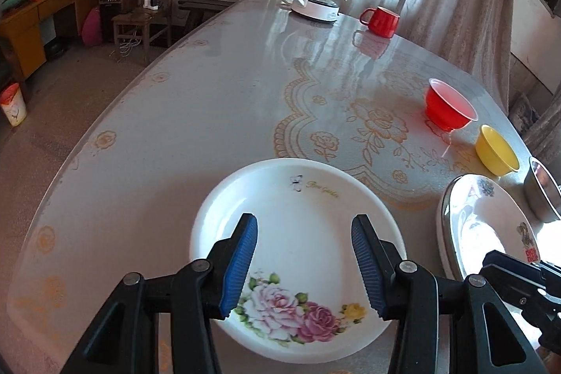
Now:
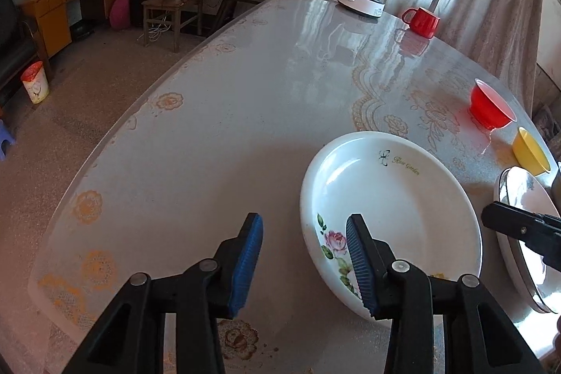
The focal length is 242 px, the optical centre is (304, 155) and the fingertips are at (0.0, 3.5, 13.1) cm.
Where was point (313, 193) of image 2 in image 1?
[202, 230]
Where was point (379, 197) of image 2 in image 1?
[290, 226]
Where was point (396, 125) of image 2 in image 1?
[325, 142]
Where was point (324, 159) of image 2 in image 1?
[219, 194]
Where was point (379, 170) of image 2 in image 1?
[291, 197]
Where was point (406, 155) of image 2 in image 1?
[322, 179]
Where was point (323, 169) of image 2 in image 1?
[221, 203]
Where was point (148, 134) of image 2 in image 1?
[87, 173]
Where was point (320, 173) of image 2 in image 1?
[215, 208]
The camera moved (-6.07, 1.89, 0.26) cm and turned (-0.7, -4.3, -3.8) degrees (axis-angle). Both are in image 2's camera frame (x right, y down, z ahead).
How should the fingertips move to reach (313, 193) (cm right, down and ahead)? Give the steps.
Match in image 1: (202, 230)
Lens distortion: too large to triangulate
Depth ≈ 14.0 cm
Right of the camera = (x − centre x) × depth / focal length = (313 − 304) × 14.0 / 242 = 0.5 cm
Down from the camera = (y − centre y) × depth / focal length = (193 − 155) × 14.0 / 242 = 2.2 cm
Offset = (right, down, depth) − fingertips = (0.5, 2.2, 14.0) − (0.0, 3.5, 13.1) = (0.5, -1.3, 0.9) cm
Between the fingers? maybe
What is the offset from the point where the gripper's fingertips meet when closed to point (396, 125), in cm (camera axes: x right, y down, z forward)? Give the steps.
Match in image 1: (325, 142)
Lens distortion: too large to triangulate
Depth ≈ 26.1 cm
Right of the camera ≈ 10.6 cm
Down from the camera ≈ -3.4 cm
Offset = (right, down, depth) − fingertips = (10.6, -3.4, 26.1) − (0.0, 3.5, 13.1) = (10.6, -6.9, 13.0) cm
Between the fingers? no
